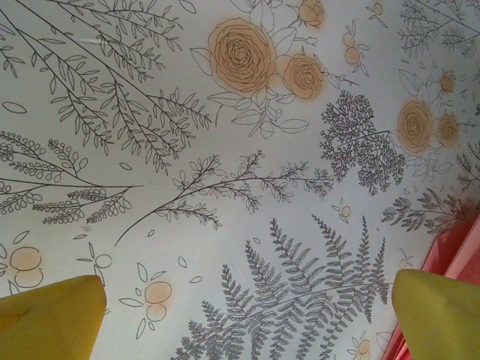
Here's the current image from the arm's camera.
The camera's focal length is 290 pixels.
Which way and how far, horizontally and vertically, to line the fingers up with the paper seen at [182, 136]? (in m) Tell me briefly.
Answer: Move 0.032m to the left and 0.028m up to align with the paper seen at [182, 136].
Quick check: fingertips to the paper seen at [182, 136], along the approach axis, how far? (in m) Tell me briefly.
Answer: 0.071m from the fingertips.
